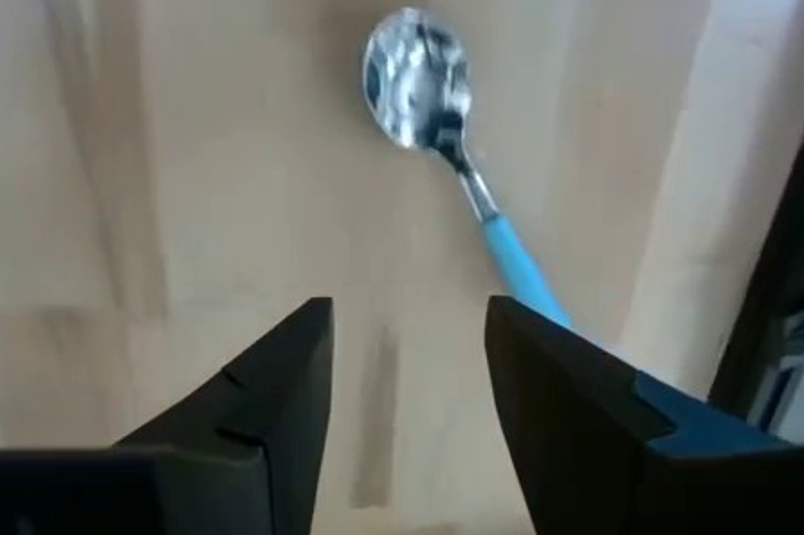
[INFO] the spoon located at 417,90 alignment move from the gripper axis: 0.3 cm right and 3.4 cm up
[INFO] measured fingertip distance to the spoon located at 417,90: 8.1 cm
